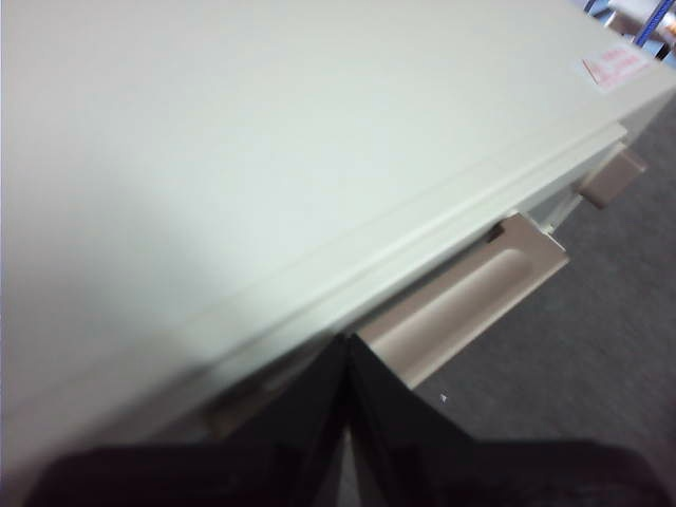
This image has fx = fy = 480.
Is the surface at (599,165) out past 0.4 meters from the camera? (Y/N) N
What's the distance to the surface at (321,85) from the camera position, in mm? roughly 168 millimeters
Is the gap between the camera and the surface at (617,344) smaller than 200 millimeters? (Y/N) N
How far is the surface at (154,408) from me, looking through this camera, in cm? roughly 10.9 centimeters
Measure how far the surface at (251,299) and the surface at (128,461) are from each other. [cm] roughly 6.8 centimeters
